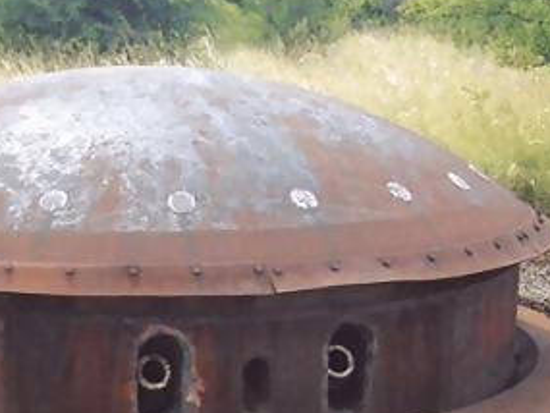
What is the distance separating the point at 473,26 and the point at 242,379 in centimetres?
735

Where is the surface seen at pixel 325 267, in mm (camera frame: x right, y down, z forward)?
(173, 213, 3659)

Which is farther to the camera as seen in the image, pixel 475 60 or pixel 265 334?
pixel 475 60

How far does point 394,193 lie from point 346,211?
30 centimetres

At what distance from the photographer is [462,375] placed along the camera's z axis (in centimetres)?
424

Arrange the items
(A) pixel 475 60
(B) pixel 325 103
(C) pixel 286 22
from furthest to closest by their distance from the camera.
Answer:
(C) pixel 286 22, (A) pixel 475 60, (B) pixel 325 103

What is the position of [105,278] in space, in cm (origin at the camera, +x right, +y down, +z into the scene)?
(-57, 24, 347)

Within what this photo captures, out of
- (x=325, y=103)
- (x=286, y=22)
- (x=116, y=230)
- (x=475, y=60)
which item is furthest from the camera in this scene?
(x=286, y=22)

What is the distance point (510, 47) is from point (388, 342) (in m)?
6.70

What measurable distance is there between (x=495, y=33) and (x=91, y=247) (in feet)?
25.6

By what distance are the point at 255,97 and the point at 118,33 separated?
14.2 m

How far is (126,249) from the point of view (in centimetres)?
356

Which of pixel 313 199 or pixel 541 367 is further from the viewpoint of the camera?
pixel 541 367

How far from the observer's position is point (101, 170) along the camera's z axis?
3.85 m

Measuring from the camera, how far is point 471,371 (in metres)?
4.29

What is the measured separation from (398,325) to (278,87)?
1.41 meters

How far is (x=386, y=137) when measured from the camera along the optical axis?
460 cm

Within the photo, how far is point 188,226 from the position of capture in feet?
12.0

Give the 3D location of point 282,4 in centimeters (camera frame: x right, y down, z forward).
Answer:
(15, -460, 2416)

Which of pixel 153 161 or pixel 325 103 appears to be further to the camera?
pixel 325 103

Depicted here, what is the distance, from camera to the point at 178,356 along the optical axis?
3701mm

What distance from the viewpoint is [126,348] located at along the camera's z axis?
3.60 m

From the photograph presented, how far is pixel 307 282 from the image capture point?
3.58m
